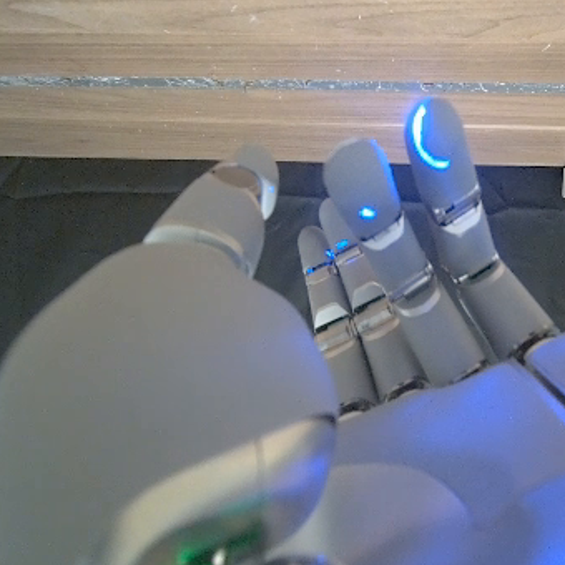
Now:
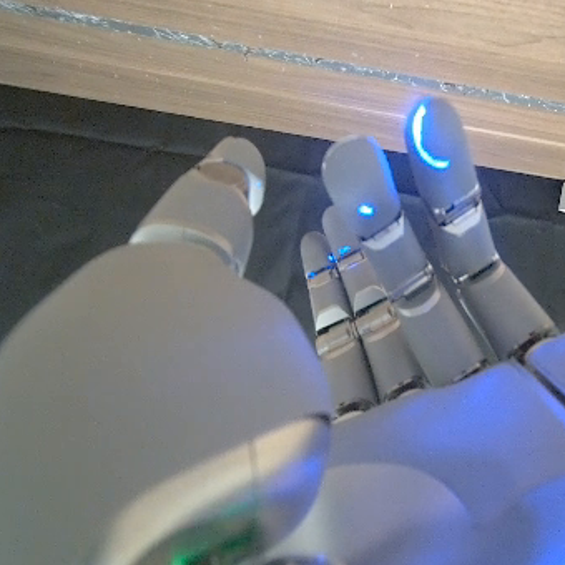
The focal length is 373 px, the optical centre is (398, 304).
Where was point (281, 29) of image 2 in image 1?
[271, 58]
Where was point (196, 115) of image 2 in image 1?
[214, 158]
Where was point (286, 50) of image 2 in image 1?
[279, 78]
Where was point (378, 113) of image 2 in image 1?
[372, 126]
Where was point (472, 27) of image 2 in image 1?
[435, 23]
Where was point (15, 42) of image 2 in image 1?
[57, 114]
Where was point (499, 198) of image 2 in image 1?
[502, 193]
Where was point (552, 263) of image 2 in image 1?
[563, 249]
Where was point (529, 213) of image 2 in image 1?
[533, 203]
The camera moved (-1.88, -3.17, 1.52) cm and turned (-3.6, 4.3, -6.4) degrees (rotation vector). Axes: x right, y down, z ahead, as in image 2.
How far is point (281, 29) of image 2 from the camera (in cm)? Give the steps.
Same point in image 1: (271, 58)
Lens distortion: small, but non-square pixels can throw off triangulation
Depth by eye ≈ 26.3 cm
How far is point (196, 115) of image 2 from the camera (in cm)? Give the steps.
Same point in image 1: (214, 158)
Lens distortion: small, but non-square pixels can throw off triangulation
Depth by eye ≈ 51.8 cm
